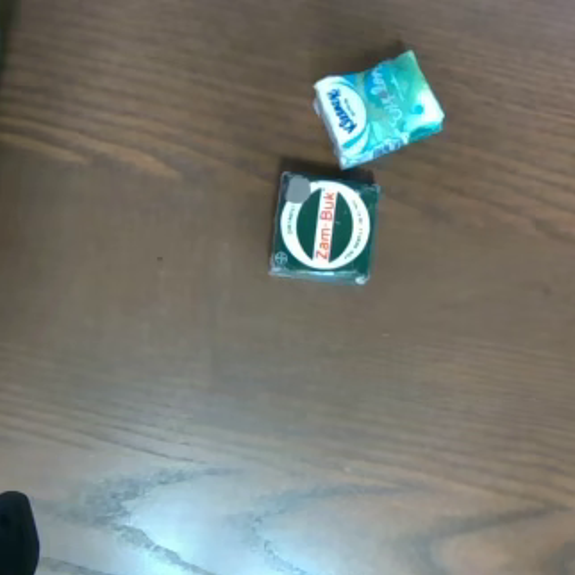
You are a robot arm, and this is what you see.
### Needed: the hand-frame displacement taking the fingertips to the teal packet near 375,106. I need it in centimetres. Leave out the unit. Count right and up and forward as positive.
3.9, 3.5, 31.1

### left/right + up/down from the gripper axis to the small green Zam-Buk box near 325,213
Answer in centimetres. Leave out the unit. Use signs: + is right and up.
0.8, -2.6

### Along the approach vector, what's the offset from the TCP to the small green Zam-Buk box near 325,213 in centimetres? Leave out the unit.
28.5

